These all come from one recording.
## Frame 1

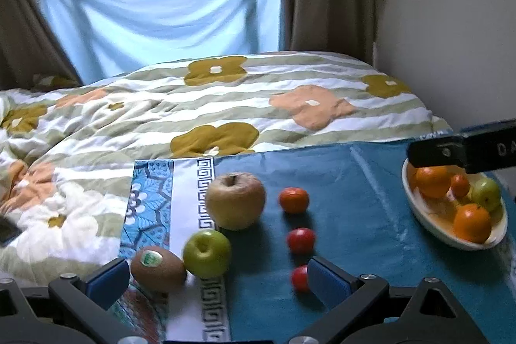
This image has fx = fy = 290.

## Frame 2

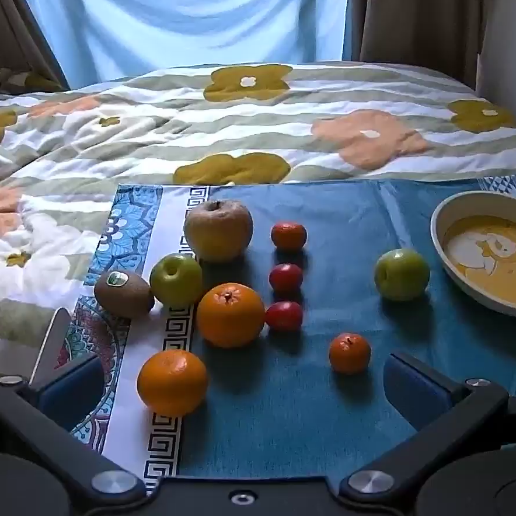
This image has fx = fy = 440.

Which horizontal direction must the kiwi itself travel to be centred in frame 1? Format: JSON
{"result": "right"}
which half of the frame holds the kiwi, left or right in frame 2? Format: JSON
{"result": "left"}
